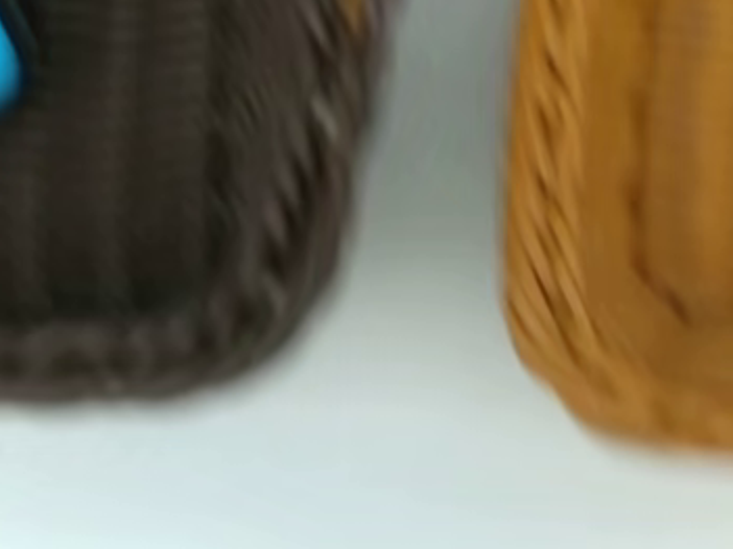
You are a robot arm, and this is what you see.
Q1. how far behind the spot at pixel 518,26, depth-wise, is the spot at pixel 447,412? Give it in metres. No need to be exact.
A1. Roughly 0.06 meters.

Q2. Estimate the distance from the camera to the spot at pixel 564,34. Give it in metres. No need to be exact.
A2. Roughly 0.25 meters.

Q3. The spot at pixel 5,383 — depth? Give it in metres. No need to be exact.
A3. Roughly 0.23 meters.

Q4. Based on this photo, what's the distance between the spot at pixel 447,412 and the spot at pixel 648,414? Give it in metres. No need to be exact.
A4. Roughly 0.08 meters.

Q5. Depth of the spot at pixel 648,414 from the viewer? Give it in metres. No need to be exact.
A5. Roughly 0.24 meters.

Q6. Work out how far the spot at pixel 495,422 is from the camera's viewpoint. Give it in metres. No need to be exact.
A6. Roughly 0.31 meters.

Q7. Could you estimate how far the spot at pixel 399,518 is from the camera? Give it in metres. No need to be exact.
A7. Roughly 0.30 meters.

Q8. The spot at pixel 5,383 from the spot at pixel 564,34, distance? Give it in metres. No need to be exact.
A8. Roughly 0.13 meters.

